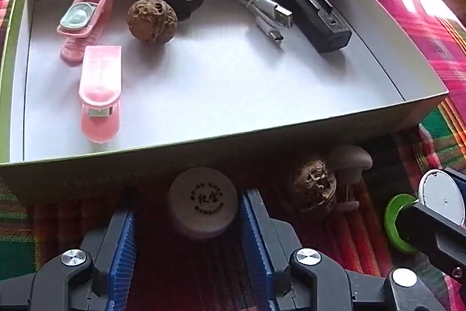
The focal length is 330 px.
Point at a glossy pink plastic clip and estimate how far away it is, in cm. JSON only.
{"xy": [101, 63], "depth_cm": 13.8}
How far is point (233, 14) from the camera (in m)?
0.213
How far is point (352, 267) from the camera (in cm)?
12.3
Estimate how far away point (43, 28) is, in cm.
17.9
